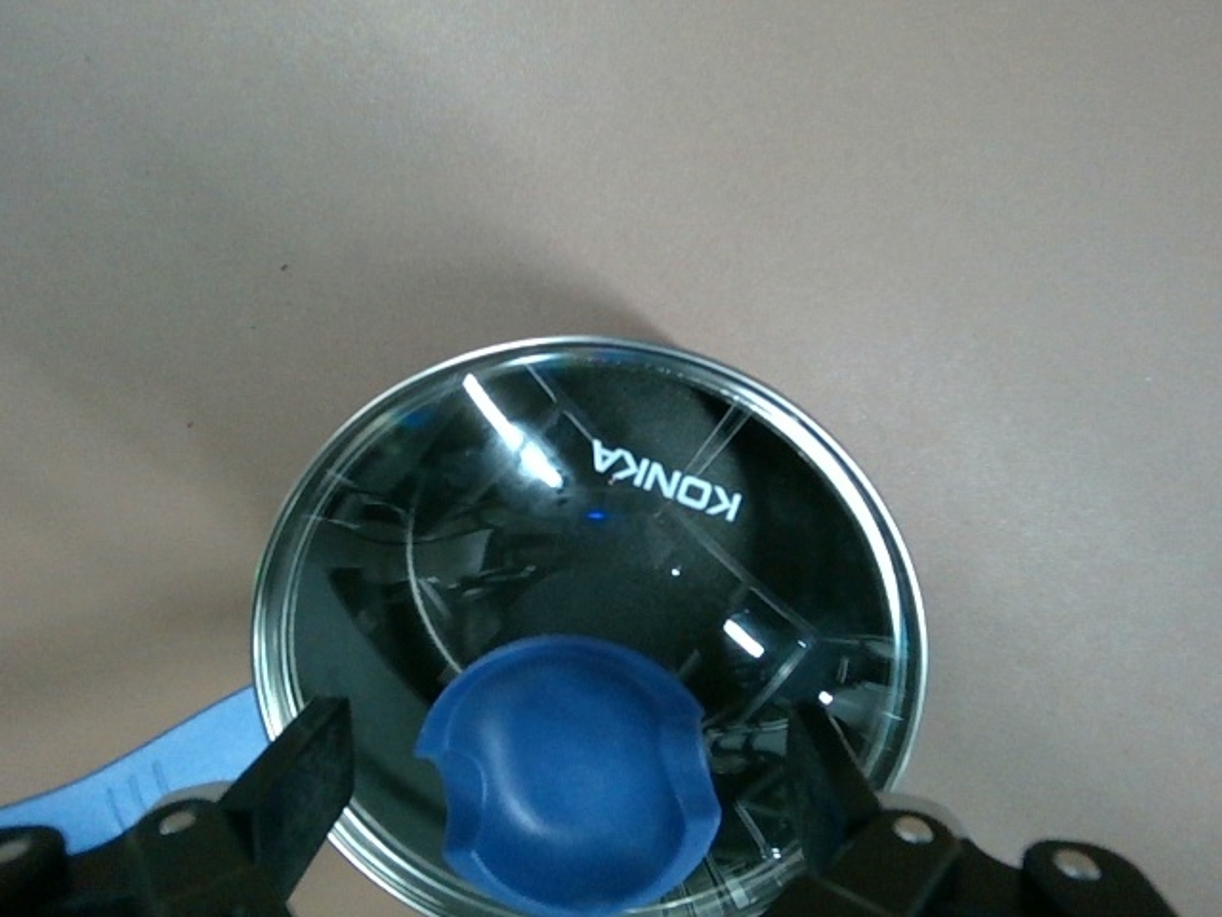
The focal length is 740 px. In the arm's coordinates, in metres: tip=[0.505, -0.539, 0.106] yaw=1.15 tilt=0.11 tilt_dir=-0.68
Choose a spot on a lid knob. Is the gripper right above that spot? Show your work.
Lid knob: at (568, 795)
Going straight down, the gripper lands at: (570, 746)
Offset right in the picture ≈ 0.002 m
Offset up in the picture ≈ 0.004 m
Picture right, in the arm's axes = (cos(yaw), sin(yaw)) = (cos(1.15), sin(1.15)) = (0.408, 0.913)
Picture up, in the arm's axes = (-sin(yaw), cos(yaw)) = (-0.913, 0.408)
Move = offset right × picture right + offset up × picture up = 0.002 × (0.408, 0.913) + 0.004 × (-0.913, 0.408) = (-0.003, 0.003) m
Target = tip + move = (0.505, -0.539) + (-0.003, 0.003) = (0.502, -0.536) m
Distance to move = √((-0.003)² + 0.003²) = 0.004 m
Lined up (within 0.02 m)? 0.004 < 0.02, so yes
